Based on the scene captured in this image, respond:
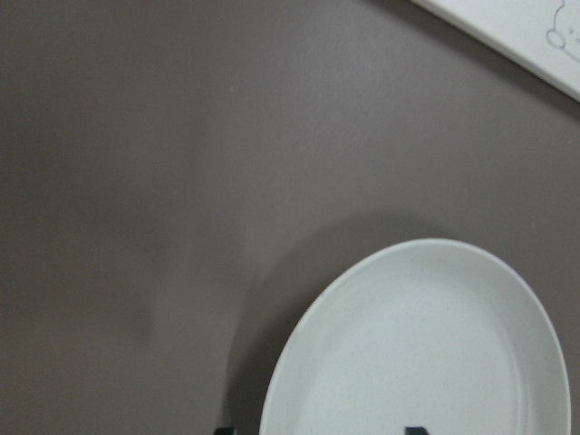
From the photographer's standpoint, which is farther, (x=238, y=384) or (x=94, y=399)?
(x=238, y=384)

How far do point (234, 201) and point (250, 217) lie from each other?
12mm

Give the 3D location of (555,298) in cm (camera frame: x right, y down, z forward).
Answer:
(19.1, 5.7, 30.4)

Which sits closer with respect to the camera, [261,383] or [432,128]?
[261,383]

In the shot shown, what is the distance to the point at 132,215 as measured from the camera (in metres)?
0.211

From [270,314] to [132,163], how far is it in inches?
4.20

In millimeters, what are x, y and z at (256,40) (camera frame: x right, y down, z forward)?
(-20, -104, 243)

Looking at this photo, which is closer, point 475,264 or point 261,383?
point 261,383

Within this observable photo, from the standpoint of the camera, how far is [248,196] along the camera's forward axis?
232mm

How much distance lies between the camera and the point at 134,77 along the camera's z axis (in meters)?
0.218

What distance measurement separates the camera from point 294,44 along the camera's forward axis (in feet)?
0.825

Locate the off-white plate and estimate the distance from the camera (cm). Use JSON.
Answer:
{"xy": [426, 352], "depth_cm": 25.7}

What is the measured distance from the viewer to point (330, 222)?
0.248 meters

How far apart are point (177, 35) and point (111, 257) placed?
123 mm

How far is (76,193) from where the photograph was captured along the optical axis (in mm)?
203

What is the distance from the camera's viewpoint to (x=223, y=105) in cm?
23.3

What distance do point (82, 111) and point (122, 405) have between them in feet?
0.473

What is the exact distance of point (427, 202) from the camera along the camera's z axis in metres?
0.273
